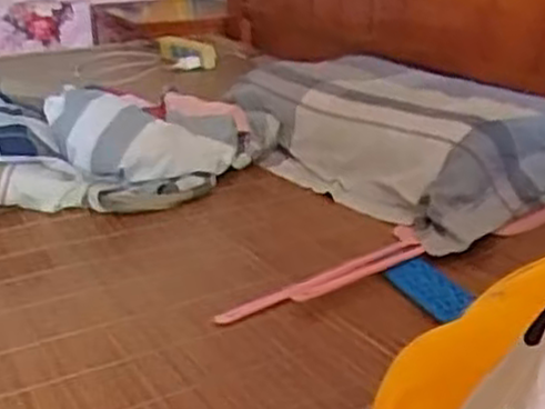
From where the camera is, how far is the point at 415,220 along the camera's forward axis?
105.6 centimetres

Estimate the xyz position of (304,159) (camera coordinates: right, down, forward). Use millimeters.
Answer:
(50, -70, 1307)

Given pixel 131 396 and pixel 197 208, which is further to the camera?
pixel 197 208

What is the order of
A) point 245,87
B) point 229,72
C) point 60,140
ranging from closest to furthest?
point 60,140
point 245,87
point 229,72

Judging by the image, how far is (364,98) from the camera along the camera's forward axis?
1.244 m

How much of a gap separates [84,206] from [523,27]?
36.76 inches

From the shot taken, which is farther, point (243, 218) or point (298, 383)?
point (243, 218)

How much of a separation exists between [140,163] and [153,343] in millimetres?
403

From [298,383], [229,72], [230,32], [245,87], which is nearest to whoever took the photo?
[298,383]

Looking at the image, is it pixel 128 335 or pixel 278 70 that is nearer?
pixel 128 335

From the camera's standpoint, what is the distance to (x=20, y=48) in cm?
261.8

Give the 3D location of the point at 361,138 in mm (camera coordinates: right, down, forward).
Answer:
(126, -94, 1184)

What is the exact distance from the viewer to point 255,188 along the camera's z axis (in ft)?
4.070

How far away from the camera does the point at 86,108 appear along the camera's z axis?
47.72 inches

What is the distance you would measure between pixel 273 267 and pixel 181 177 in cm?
28.8

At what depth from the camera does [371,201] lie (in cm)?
112.9

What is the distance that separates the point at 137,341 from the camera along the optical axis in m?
0.817

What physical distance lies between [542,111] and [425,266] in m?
0.344

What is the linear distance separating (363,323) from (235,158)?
523mm

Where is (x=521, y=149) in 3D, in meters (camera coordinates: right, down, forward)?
(0.322, -0.071, 1.072)

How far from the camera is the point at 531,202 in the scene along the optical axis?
1.061m

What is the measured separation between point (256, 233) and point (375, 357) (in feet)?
1.129

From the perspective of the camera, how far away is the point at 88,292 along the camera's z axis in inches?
36.72
